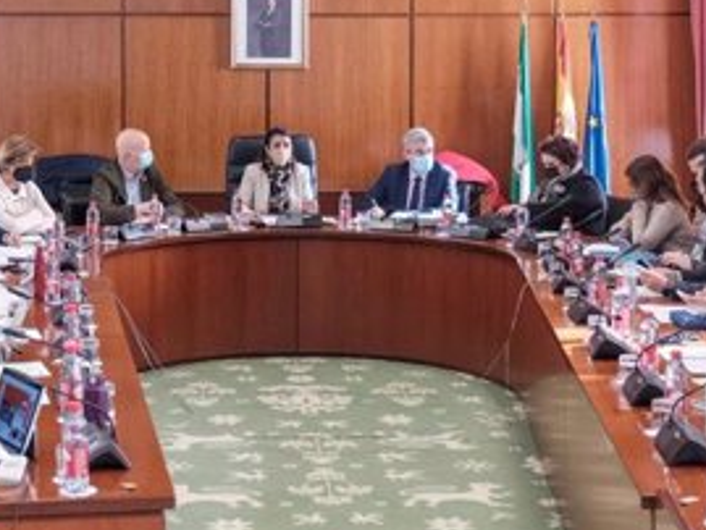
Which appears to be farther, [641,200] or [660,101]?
[660,101]

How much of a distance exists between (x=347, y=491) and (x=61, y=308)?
1.23 m

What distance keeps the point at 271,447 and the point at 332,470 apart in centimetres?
51

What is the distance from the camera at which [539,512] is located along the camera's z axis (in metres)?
6.50

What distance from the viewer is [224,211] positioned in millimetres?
12069

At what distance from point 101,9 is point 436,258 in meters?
3.54

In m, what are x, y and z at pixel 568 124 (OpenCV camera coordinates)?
(1.35, -0.88, 11.69)

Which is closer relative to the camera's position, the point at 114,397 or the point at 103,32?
the point at 114,397

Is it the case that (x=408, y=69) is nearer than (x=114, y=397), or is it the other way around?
(x=114, y=397)

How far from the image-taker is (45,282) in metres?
7.12

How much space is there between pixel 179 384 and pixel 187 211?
2097 mm

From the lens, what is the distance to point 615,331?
6293mm

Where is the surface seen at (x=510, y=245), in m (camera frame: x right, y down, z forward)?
(0.76, -0.10, 8.99)

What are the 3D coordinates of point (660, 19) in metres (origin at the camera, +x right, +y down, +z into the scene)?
(1.97, -1.57, 11.93)

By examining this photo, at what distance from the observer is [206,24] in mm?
11992

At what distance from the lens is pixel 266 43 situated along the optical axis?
1192 cm

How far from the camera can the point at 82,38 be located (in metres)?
12.0

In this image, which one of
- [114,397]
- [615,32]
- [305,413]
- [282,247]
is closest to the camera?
[114,397]

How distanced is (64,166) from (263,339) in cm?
160

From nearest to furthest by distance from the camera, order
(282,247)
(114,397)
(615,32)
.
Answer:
(114,397), (282,247), (615,32)

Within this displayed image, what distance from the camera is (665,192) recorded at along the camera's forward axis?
841 centimetres

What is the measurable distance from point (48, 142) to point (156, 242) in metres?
2.98

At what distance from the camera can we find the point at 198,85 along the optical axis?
39.4 ft
